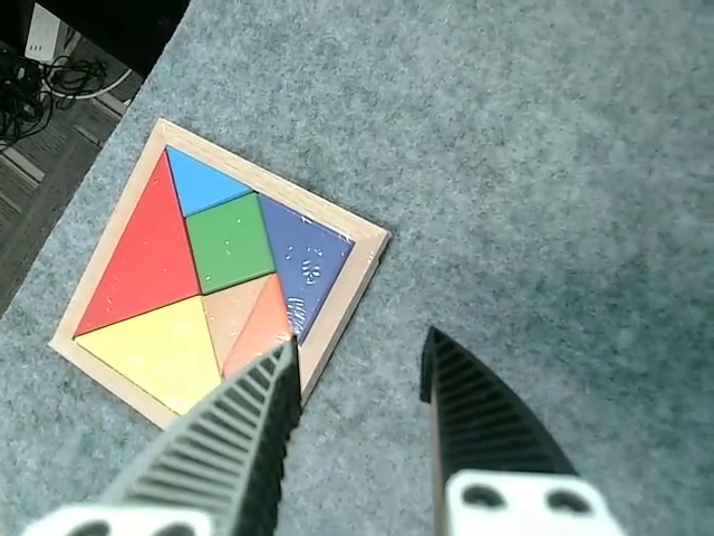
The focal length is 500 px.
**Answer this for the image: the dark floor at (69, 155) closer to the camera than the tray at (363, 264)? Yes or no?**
no

